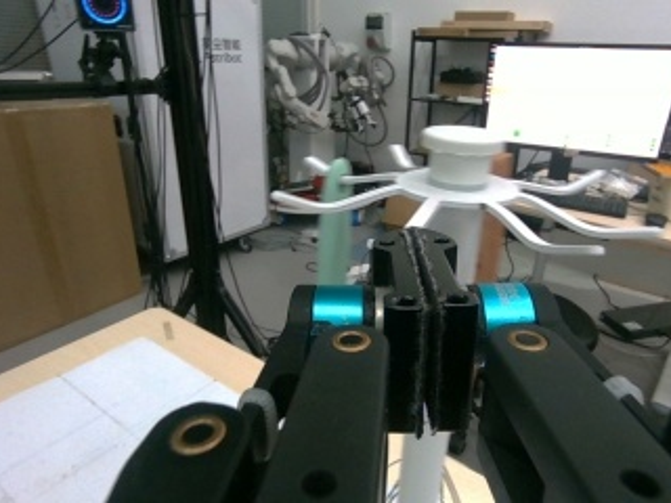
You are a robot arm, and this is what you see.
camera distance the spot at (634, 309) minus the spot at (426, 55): -1.20 m.
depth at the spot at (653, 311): 1.97 m.
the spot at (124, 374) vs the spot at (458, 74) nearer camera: The spot at (124, 374).
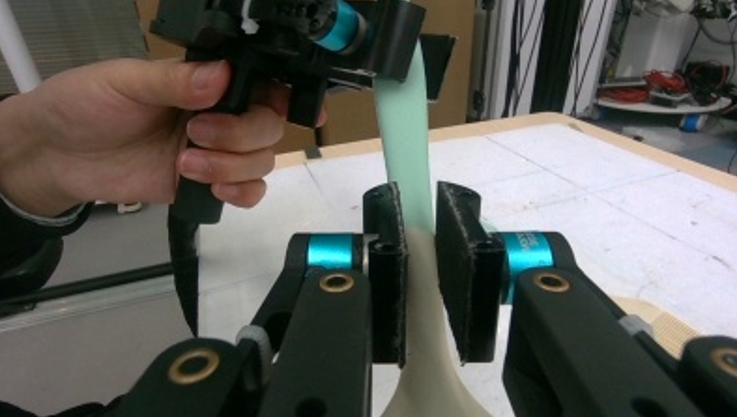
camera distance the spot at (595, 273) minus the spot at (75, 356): -0.77 m.
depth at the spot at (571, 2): 1.21 m.
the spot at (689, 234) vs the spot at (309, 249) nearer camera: The spot at (309, 249).
